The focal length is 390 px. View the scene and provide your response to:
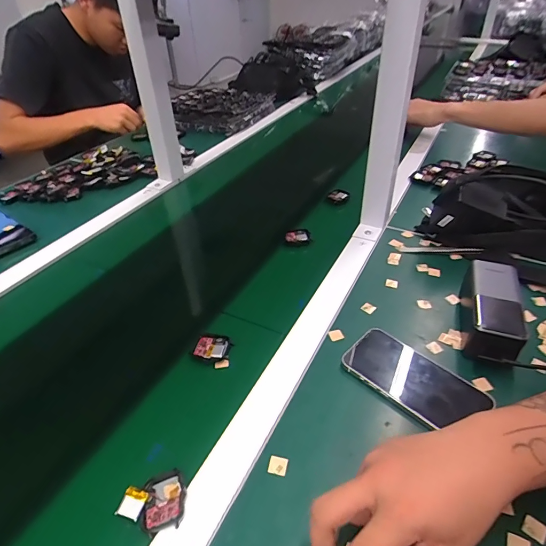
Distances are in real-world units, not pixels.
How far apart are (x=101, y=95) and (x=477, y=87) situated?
1210 millimetres

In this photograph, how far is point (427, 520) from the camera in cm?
24.3

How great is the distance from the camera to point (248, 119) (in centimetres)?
112.2

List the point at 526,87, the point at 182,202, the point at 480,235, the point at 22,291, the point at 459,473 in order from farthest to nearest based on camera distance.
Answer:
1. the point at 526,87
2. the point at 182,202
3. the point at 22,291
4. the point at 480,235
5. the point at 459,473

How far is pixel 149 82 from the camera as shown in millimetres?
714

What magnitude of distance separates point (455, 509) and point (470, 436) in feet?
0.185

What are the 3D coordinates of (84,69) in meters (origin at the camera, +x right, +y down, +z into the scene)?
(-0.605, -0.655, 1.245)

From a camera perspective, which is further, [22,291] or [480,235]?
[22,291]

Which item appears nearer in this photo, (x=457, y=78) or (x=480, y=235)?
(x=480, y=235)

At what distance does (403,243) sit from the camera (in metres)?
0.615

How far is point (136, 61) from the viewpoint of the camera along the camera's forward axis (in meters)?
0.706

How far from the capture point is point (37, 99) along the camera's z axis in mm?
1119

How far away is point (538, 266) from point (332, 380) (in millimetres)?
374

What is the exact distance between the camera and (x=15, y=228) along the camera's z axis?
0.678 metres

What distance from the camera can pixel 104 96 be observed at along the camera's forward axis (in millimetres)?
1321

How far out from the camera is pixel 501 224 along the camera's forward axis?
0.553 metres

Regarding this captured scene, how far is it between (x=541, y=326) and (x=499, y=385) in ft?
0.363

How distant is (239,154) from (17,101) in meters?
0.656

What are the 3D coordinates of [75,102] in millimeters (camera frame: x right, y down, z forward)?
(-589, -509, 1156)

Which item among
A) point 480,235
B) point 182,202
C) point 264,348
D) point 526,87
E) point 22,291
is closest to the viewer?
point 264,348

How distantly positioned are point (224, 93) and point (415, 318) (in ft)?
3.399

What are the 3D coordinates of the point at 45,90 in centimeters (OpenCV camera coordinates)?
(-65.5, -52.8, 111.8)

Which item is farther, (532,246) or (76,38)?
(76,38)
